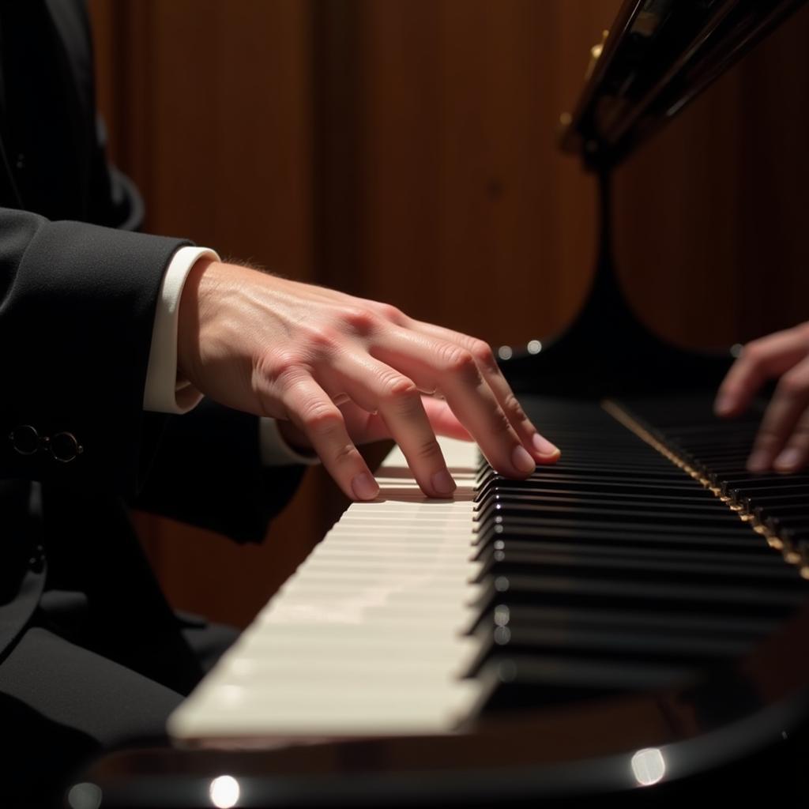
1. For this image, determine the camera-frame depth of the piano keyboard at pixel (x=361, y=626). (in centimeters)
Somewhere near 43.2 centimeters.
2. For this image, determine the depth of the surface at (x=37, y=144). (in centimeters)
Somewhere near 84.5 centimeters.
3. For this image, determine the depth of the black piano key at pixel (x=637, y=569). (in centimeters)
Somewhere near 47.3 centimeters.
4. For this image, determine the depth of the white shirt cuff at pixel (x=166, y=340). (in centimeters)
Somewhere near 63.6 centimeters.
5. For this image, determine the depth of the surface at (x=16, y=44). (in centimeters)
Somewhere near 84.3 centimeters.
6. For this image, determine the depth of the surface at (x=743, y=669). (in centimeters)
Somewhere near 38.2 centimeters.
